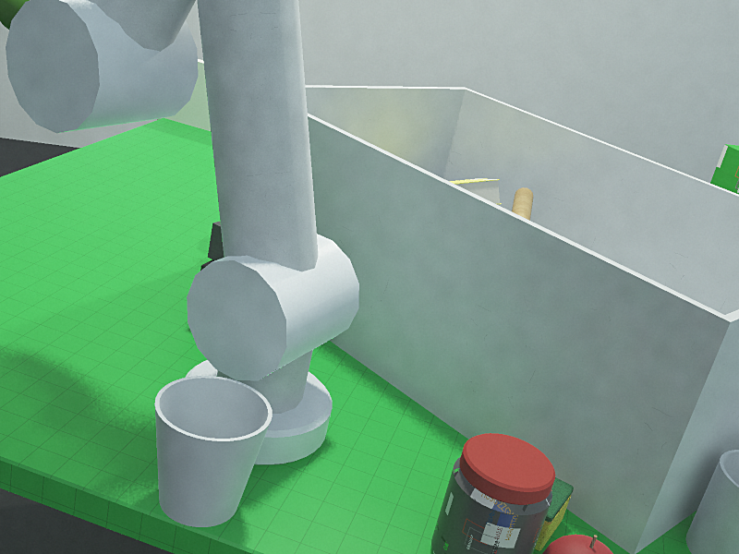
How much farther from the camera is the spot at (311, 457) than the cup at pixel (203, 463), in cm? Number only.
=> 14.3
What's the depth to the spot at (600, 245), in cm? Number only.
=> 116.0
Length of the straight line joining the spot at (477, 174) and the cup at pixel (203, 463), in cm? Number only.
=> 76.8
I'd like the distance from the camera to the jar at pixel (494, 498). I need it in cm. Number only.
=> 62.8
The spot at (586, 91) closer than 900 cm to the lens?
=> Yes.
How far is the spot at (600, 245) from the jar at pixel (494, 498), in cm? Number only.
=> 60.6
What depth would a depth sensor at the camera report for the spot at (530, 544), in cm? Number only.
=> 65.1
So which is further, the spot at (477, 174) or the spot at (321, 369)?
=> spot at (477, 174)
